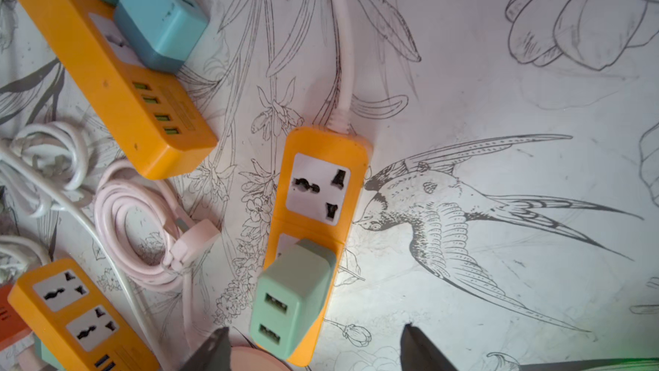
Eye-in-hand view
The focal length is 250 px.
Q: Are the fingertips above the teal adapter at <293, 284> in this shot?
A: No
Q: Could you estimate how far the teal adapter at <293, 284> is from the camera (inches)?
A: 4.6 in
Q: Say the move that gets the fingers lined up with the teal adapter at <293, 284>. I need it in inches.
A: Left: 0.4 in and up: 0.1 in
